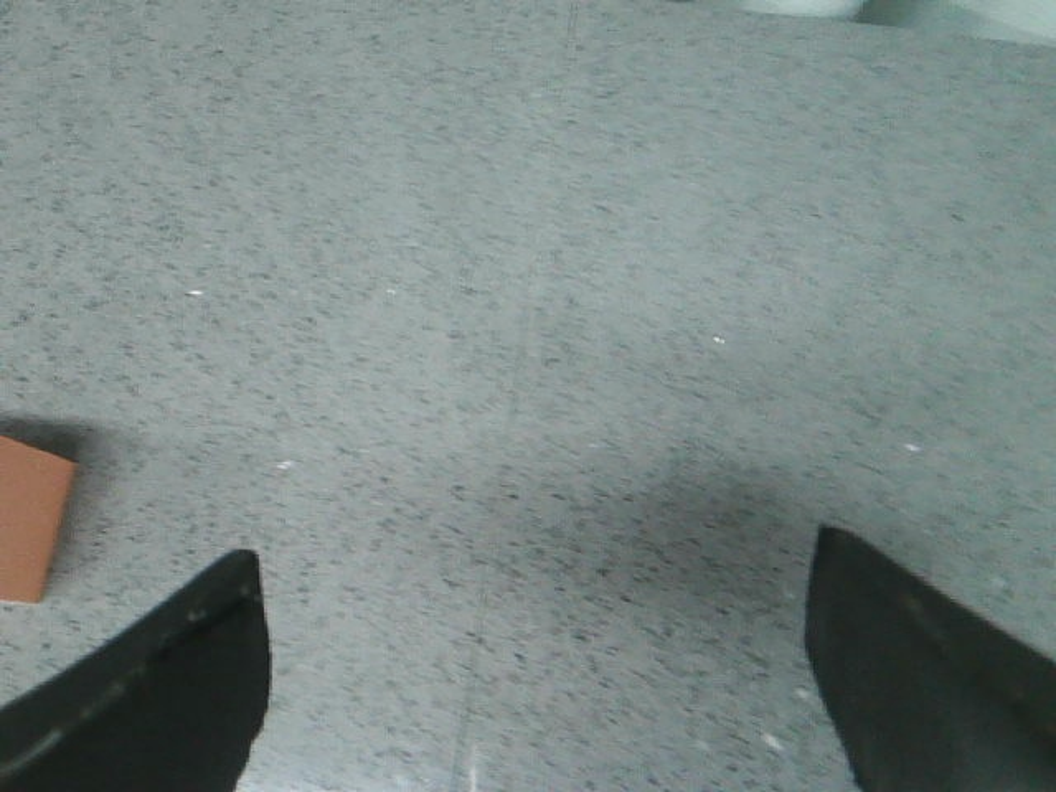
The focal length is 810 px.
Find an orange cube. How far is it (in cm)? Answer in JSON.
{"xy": [33, 517], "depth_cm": 32.7}
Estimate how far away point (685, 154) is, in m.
0.413
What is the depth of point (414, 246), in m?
0.392
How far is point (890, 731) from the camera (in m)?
0.093
